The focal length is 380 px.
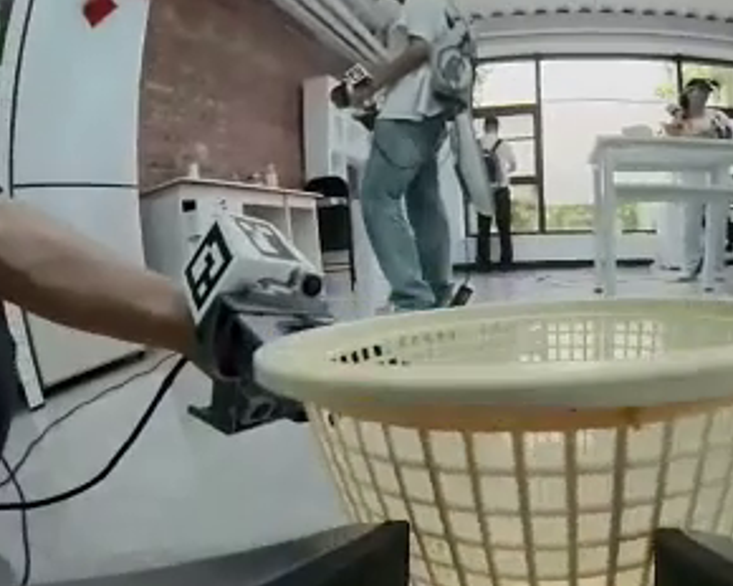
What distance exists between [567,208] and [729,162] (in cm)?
276.2

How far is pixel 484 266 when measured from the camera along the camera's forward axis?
3992mm

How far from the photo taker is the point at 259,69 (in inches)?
120.86

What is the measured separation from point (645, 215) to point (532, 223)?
1341 millimetres

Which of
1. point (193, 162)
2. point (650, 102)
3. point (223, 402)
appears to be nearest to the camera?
point (223, 402)

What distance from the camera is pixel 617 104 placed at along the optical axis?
356.7cm

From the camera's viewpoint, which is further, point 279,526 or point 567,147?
point 567,147

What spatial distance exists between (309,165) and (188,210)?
183.2 centimetres

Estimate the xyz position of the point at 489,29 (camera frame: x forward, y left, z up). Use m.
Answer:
(3.756, -1.085, 2.947)

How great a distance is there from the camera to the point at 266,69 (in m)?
3.14

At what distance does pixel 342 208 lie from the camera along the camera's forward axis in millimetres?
3473

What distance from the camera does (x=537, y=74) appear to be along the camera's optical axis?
3941 millimetres

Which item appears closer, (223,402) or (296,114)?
(223,402)

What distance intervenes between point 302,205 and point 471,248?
2245 mm

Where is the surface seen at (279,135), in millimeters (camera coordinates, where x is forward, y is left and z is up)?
(3317, 764, 1288)

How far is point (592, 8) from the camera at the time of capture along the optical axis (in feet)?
10.45

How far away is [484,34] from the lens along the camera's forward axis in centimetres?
378.9
